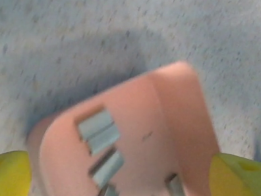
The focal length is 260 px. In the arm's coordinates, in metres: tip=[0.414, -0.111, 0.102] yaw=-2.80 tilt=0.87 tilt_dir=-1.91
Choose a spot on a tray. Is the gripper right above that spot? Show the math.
Tray: at (169, 111)
Spot straight below the gripper: (37, 144)
Gap right in the image ~ 0.116 m
Gap up in the image ~ 0.020 m
Image right, in the arm's axes = (cos(yaw), sin(yaw)) = (cos(-2.80), sin(-2.80)) = (-0.942, -0.335)
Image up, in the arm's axes = (-sin(yaw), cos(yaw)) = (0.335, -0.942)
Move = gap right * image right + gap up * image up = 0.116 * (-0.942, -0.335) + 0.020 * (0.335, -0.942) = (-0.103, -0.058) m
New position = tip + move = (0.414, -0.111) + (-0.103, -0.058) = (0.311, -0.169) m
Distance to move = sqrt((-0.103)**2 + (-0.058)**2) = 0.118 m
Lined up (within 0.02 m)? 0.118 >= 0.02, so no
